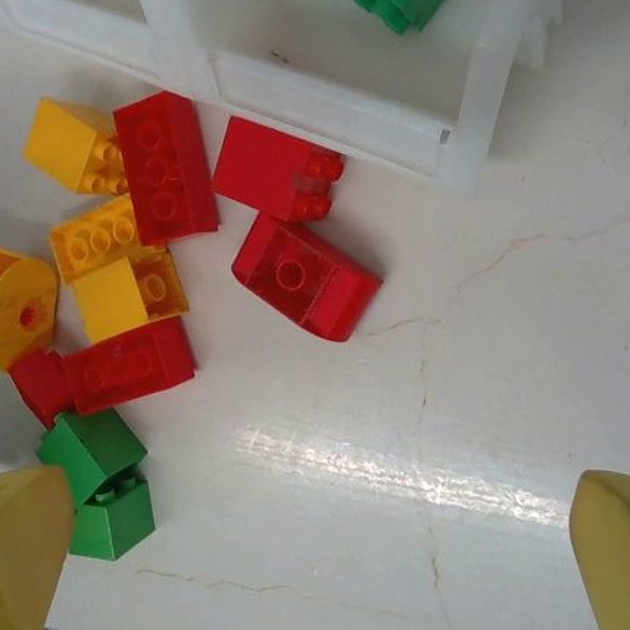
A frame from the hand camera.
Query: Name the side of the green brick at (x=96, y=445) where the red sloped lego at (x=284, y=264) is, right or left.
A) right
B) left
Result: A) right
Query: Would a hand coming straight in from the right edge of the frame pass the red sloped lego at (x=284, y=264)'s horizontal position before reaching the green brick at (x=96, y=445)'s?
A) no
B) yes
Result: B) yes
